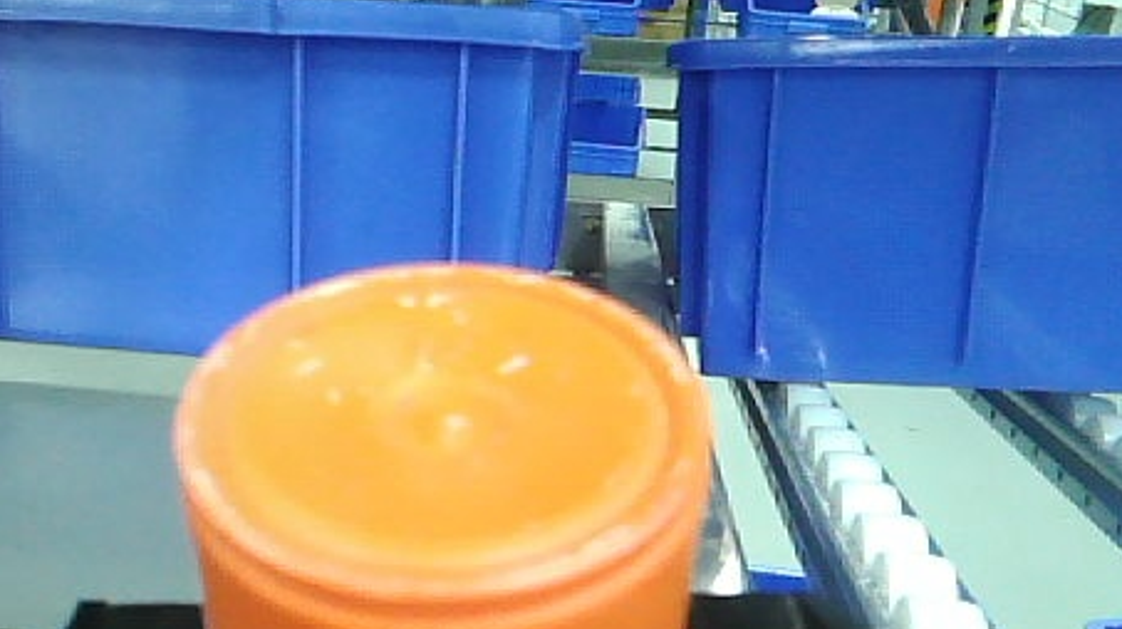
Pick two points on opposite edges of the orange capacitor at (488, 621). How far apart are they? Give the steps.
Real size ≈ 3.8 cm
Opposite edges: (204, 621), (687, 621)
Size in the image = 687 − 204 = 483 px
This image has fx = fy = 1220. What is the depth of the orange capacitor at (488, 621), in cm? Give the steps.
Depth = focal length × real size ÷ size in the image = 1220 × 3.8 ÷ 483 = 9.6 cm
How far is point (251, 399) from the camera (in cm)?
9.8
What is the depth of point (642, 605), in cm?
8.8
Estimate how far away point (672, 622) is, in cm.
9.4
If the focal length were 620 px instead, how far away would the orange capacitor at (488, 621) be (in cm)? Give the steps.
Depth = focal length × real size ÷ size in the image = 620 × 3.8 ÷ 483 = 4.9 cm
